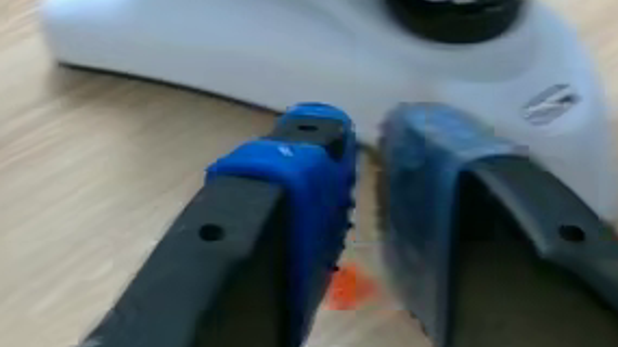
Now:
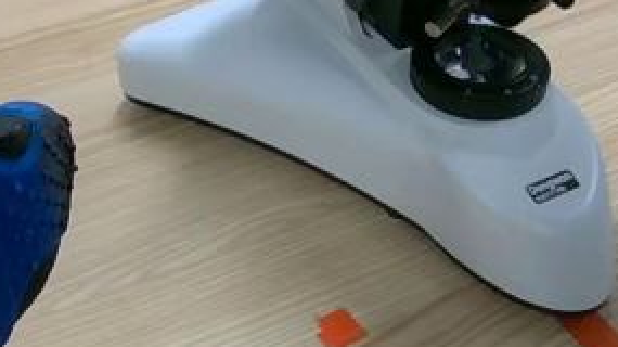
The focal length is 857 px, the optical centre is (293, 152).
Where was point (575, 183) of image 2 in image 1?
[576, 97]
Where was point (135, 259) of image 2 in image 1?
[107, 244]
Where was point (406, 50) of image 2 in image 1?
out of view
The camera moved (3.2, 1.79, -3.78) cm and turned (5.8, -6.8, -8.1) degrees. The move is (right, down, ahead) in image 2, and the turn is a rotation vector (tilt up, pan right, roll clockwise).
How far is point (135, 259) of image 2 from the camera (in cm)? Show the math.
Same point in image 1: (107, 244)
Lens distortion: small
Without the rotation = (107, 244) rotated by (-5.8, 6.8, 8.1) degrees = (192, 310)
Shift in x = 192 - 135 = 57 px
Pixels from centre = 192 - 293 = -101 px
Depth = (focal length * move right - pixels from centre * move ahead) / shift = (857 * 3.2 - (-101) * (-3.78)) / 57 = (2742.4 - 381.78) / 57 = 2360.62 / 57 = 41.4 cm
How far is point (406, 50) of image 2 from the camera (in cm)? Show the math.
Same point in image 1: out of view, so can't triangulate
Depth by eye ~ 41.0 cm
